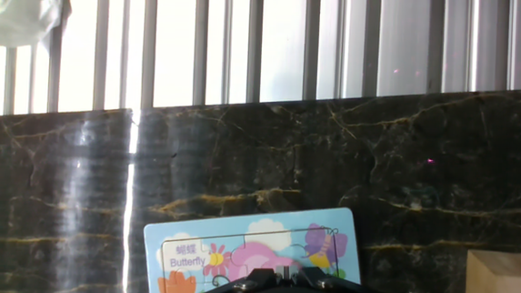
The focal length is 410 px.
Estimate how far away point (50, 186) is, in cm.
31.3
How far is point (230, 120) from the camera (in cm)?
28.6
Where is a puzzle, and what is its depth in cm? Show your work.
Pixel: (205, 258)
Edges: (147, 263), (354, 246)
Apparent size = sqrt((354 - 147)^2 + (263 - 246)^2) = 208 px
Physical size: about 14.6 cm
Depth = focal length * physical size / apparent size = 410 * 14.6 / 208 = 28.8 cm
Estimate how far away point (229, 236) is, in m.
0.281
